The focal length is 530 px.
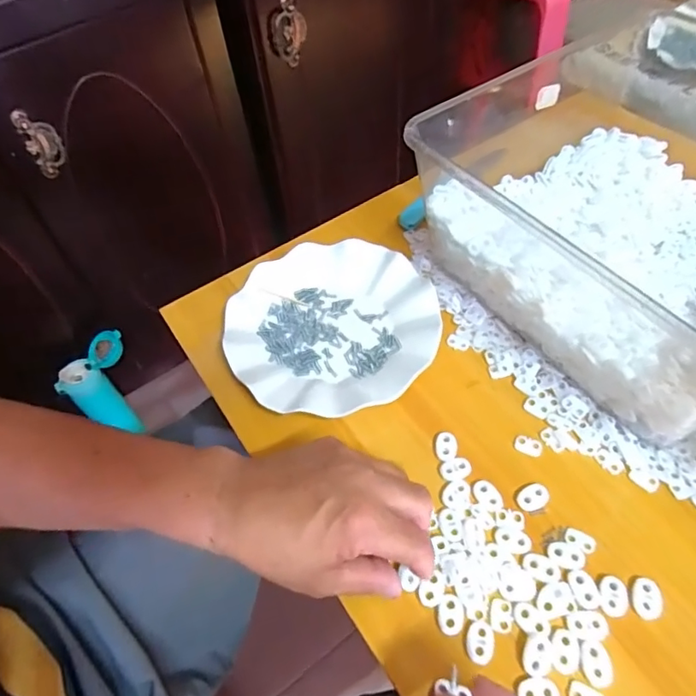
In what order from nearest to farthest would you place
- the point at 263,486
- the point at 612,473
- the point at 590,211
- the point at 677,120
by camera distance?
the point at 263,486 → the point at 612,473 → the point at 590,211 → the point at 677,120

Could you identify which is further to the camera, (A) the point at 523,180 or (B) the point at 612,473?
(A) the point at 523,180

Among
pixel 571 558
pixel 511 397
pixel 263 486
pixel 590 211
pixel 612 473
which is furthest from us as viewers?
pixel 590 211

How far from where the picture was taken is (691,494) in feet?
1.22

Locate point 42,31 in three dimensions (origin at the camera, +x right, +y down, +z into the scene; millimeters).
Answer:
(-339, -351, 559)

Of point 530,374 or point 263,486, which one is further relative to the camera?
point 530,374

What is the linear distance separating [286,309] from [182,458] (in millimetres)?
200

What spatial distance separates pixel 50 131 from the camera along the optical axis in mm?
627

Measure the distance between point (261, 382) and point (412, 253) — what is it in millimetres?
210

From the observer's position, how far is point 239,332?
18.31 inches

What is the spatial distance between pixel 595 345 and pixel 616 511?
0.376ft

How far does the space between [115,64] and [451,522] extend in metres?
0.66

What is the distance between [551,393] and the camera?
1.389ft

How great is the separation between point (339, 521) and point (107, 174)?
2.028 feet

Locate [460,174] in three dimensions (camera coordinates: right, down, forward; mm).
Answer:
(78, -121, 367)

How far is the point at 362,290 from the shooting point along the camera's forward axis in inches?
19.35

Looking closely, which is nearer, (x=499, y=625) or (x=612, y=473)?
(x=499, y=625)

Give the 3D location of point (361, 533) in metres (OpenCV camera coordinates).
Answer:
(0.007, 0.100, 0.290)

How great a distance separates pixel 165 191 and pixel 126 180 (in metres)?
0.05

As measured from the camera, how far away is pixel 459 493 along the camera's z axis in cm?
38.2

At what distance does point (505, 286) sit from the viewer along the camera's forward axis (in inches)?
16.71

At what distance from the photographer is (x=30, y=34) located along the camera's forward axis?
21.86 inches

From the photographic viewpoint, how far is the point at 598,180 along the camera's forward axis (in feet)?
1.70
